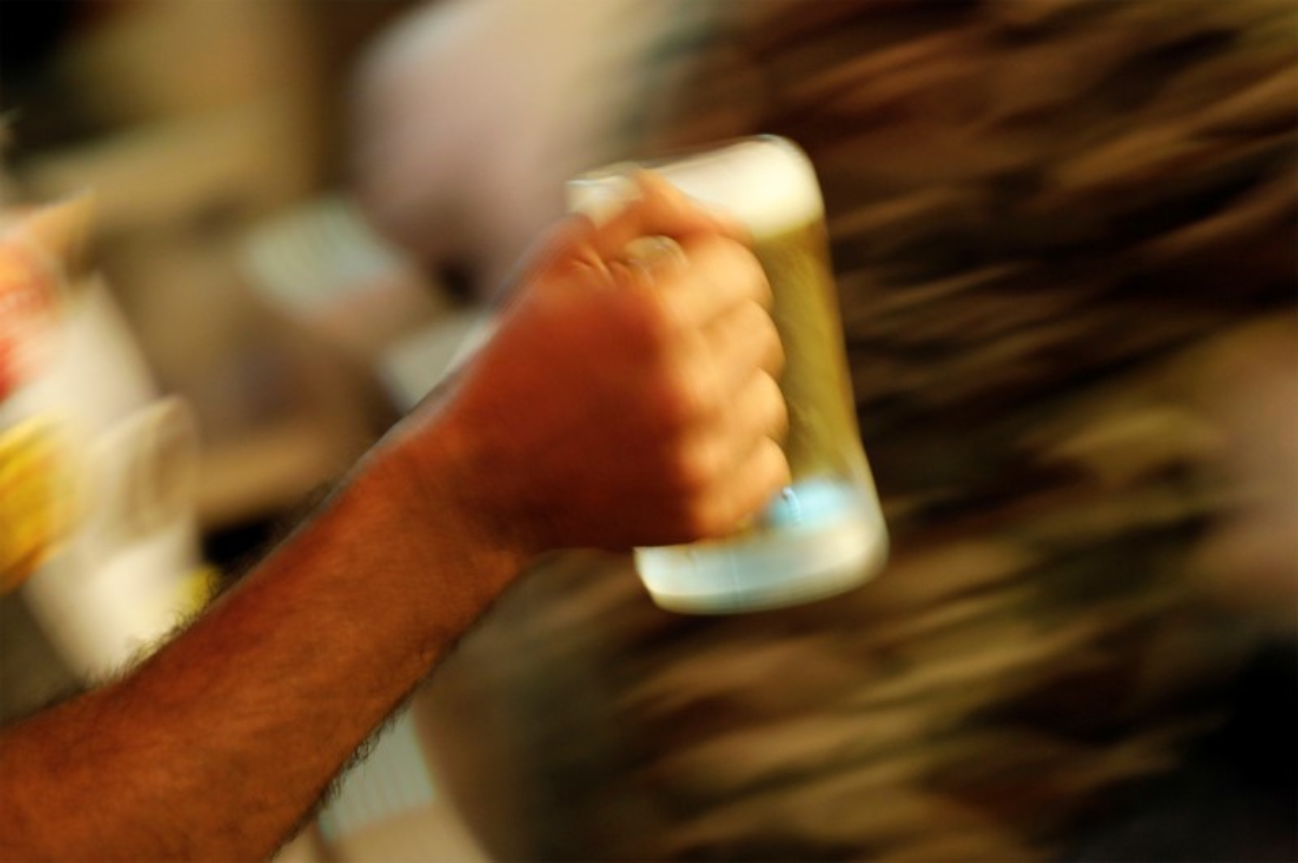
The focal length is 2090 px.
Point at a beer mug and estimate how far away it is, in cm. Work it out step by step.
Position in the image: (812, 386)
Endpoints: (743, 140), (795, 604)
Size in the image = √((795 - 743)² + (604 - 140)²) = 467 px
Actual size ≈ 15.5 cm
Distance from the camera = focal length × actual size / size in the image = 2090 × 15.5 / 467 = 69.4 cm
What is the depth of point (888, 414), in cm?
86.7
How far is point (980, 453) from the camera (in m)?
0.873
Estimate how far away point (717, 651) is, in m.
0.910
